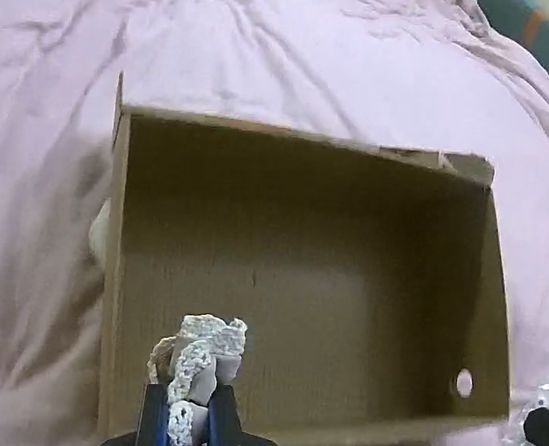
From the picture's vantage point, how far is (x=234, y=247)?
0.364m

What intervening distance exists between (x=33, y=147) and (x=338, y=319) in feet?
1.045

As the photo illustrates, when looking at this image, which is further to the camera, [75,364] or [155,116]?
[75,364]

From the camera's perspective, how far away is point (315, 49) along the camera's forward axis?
78.7 centimetres

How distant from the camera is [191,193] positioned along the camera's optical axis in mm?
361

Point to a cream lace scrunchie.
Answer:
[203, 358]

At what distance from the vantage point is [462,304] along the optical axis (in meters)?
0.369

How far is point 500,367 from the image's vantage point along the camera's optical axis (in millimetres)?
318

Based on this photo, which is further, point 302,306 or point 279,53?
point 279,53

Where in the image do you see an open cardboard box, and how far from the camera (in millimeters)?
[496, 289], 337 millimeters

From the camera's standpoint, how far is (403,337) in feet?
1.309

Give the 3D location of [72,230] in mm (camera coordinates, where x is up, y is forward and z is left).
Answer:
(-4, 362, 164)

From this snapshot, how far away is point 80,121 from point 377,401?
390 mm

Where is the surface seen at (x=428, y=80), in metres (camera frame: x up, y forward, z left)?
(0.283, 0.876, -0.310)

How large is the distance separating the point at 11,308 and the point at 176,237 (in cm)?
13.7

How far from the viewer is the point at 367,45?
901 millimetres

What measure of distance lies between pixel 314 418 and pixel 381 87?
1.939 feet

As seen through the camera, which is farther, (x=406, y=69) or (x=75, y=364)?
(x=406, y=69)

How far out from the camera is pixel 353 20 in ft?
3.313
